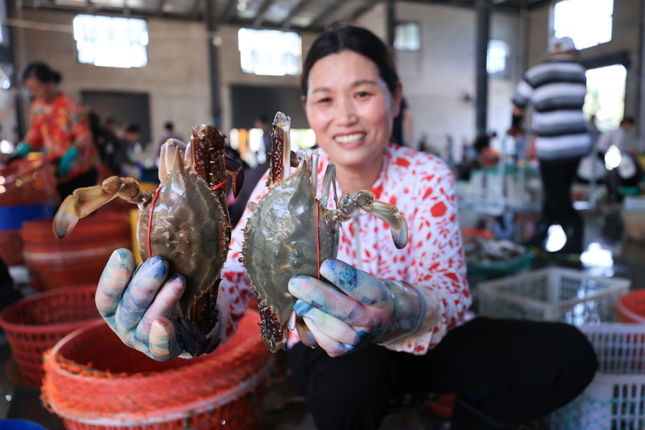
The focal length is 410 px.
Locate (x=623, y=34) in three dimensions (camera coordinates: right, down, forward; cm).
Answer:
(883, -530, 1193)

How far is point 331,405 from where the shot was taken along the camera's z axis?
40.4 inches

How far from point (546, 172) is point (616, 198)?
4542mm

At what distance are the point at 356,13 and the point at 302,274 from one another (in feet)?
50.7

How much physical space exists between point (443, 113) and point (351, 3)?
5122 mm

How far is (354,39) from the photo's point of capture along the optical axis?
110 centimetres

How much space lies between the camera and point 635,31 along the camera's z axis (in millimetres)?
11594

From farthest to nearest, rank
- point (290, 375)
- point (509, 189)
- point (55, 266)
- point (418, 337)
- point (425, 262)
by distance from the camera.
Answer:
point (509, 189)
point (55, 266)
point (290, 375)
point (425, 262)
point (418, 337)

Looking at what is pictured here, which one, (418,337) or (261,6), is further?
(261,6)

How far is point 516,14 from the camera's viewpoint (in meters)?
15.8

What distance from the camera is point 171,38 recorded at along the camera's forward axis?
13211 millimetres

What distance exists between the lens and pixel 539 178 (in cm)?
691

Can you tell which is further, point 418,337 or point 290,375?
point 290,375

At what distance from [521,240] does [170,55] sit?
493 inches

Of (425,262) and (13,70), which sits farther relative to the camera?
(13,70)

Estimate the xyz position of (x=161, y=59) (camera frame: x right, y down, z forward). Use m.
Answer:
(-5.21, -5.05, 13.19)

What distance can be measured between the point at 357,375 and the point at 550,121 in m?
2.91

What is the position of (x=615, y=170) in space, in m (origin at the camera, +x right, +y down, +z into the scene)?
(4.69, -0.70, 6.50)

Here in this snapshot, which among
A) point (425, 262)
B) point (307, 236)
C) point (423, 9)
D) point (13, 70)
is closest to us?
point (307, 236)

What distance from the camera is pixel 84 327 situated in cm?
151

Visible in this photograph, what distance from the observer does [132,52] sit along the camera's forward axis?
1293 cm

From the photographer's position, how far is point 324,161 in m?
1.22

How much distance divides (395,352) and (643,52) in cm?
1350
